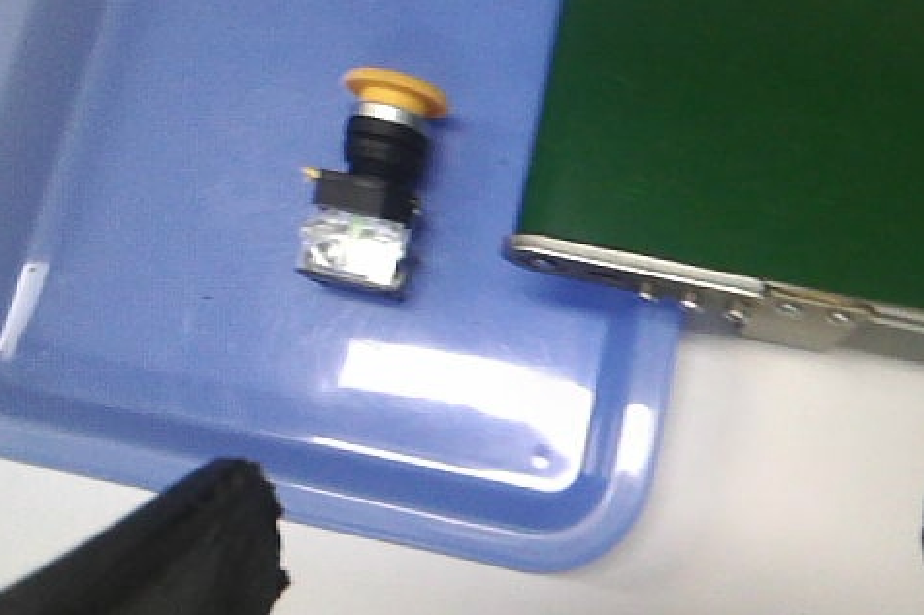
Moving straight along its axis, the tool tip reaches the level of the green tray near (915, 99) after 8.1 inches.
Moving straight along its axis, the tool tip reaches the level of the blue tray near (177, 26) after 11.7 inches.
Measured against the claw, the green tray near (915, 99) lies right.
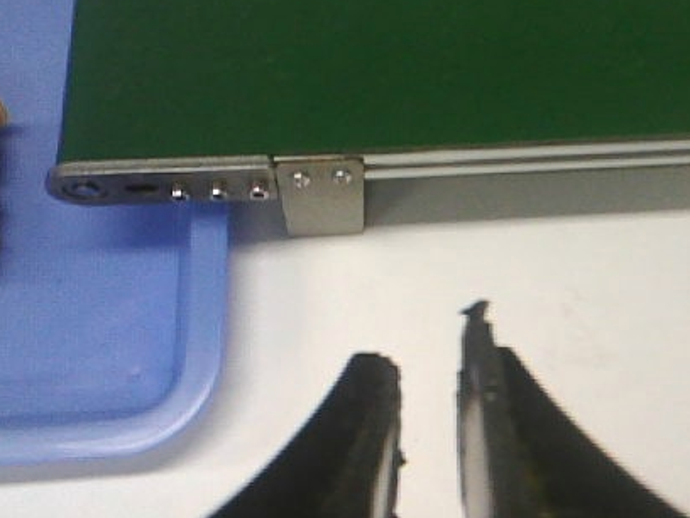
Moving straight along its axis, the tool tip reaches the level of the blue tray near (85, 351) after 8.0 inches.
Measured against the claw, the blue tray near (85, 351) lies left.
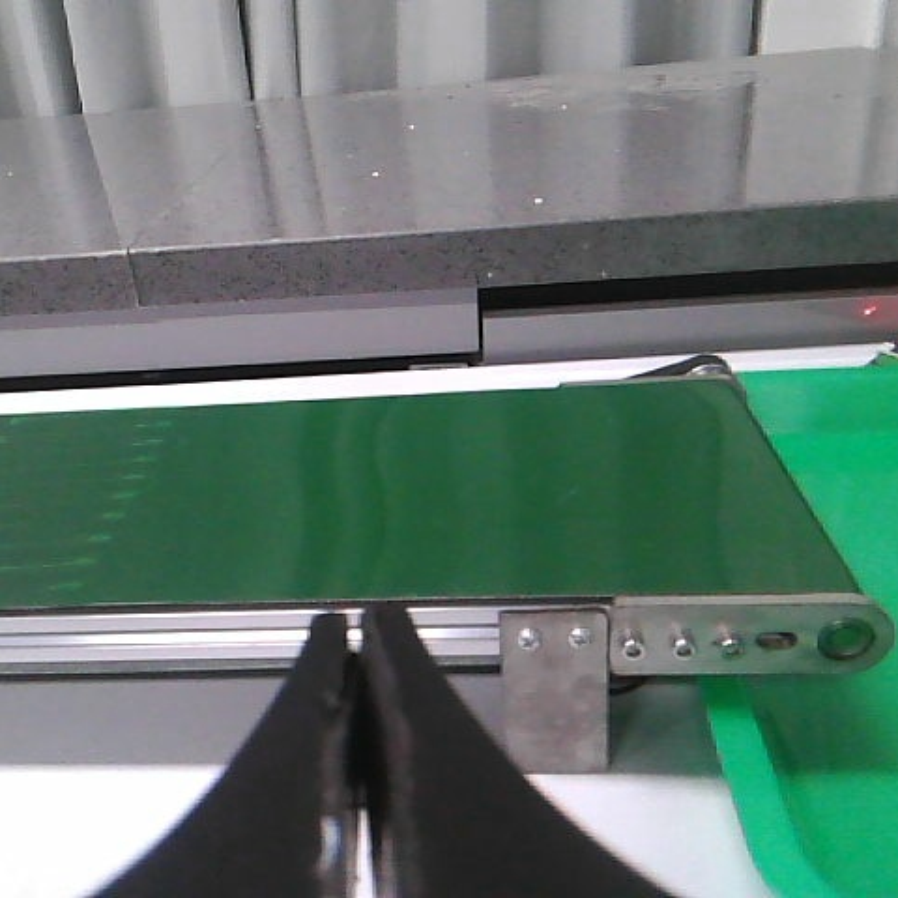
Moving straight along its axis, the tool tip reaches the level of the green conveyor belt near (646, 485) after 8.4 inches.
Measured against the claw, the green conveyor belt near (646, 485) lies right.
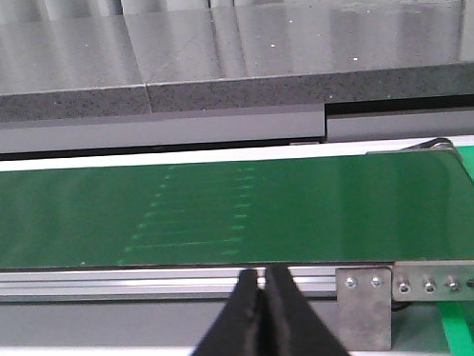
Moving straight along its axis, the tool tip reaches the level of the green conveyor belt near (394, 205) after 8.4 inches.
Measured against the claw, the green conveyor belt near (394, 205) lies right.
